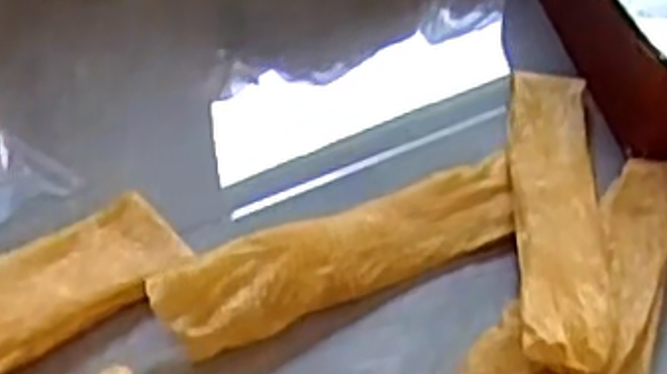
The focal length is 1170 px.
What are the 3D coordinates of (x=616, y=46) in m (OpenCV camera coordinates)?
(0.242, -0.120, 0.987)

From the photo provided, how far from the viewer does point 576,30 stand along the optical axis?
104.8 centimetres

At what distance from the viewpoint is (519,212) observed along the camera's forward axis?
0.89m

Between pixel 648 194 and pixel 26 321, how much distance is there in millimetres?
475

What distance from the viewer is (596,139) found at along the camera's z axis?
986mm

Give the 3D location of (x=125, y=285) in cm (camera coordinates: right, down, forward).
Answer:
(-14.6, 7.0, 84.7)

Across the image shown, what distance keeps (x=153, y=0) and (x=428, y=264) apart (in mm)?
401

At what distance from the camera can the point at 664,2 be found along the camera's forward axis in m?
1.01

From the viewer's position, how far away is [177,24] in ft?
3.65

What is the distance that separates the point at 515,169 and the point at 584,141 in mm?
83

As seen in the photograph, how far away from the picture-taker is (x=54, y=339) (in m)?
0.82

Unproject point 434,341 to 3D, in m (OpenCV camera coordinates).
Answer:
(0.074, 0.112, 0.851)

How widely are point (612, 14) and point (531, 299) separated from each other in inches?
11.99

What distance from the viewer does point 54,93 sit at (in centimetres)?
112.2

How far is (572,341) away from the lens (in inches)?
30.86

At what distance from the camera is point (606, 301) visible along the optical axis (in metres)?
0.82
